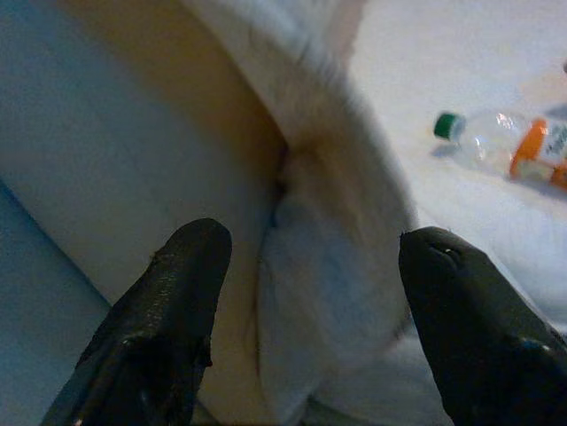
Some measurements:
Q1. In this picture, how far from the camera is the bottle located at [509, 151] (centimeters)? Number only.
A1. 36

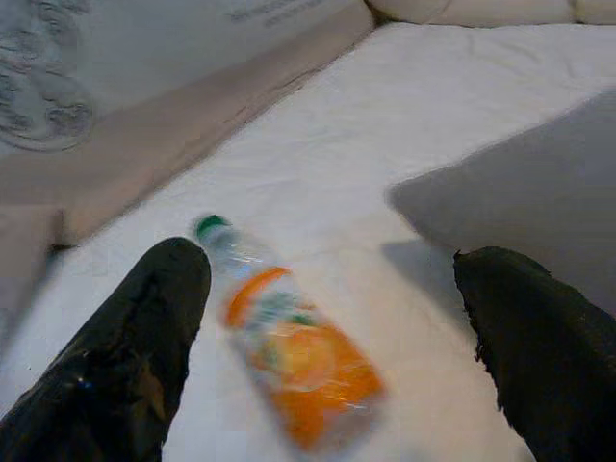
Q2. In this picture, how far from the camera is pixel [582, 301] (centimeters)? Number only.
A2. 7

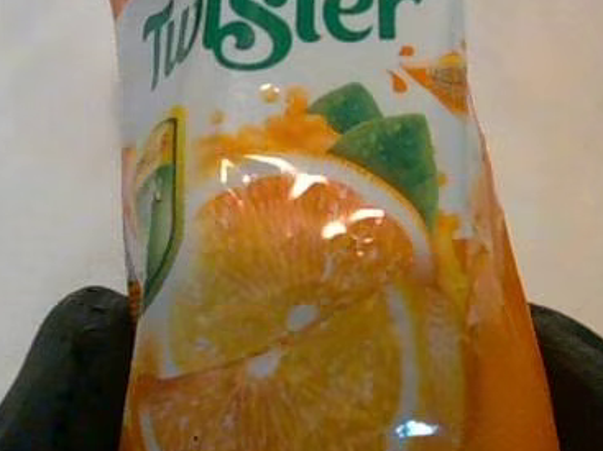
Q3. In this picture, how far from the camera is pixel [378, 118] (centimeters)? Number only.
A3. 7

